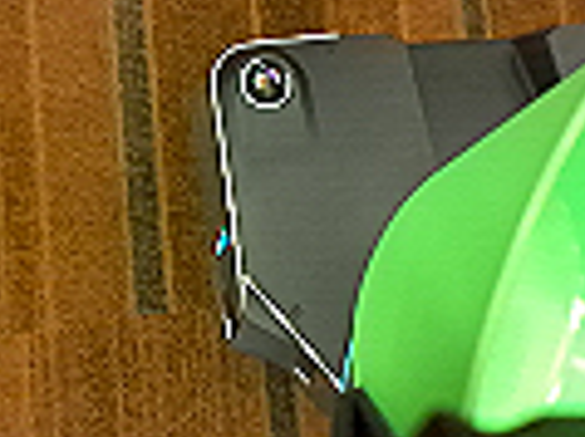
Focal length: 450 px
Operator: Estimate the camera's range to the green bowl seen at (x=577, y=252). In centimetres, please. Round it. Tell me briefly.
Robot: Estimated at 18 centimetres.
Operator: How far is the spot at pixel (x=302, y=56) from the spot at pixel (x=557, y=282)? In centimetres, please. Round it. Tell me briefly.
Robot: Close to 37 centimetres.
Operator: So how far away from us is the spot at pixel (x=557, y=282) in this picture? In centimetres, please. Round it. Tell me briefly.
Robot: Roughly 18 centimetres.
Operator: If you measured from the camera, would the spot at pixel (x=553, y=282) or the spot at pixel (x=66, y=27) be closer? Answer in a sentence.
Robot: That's the spot at pixel (x=553, y=282).
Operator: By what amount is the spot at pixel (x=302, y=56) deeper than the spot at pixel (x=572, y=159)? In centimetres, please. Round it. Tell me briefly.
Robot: 31 centimetres behind.
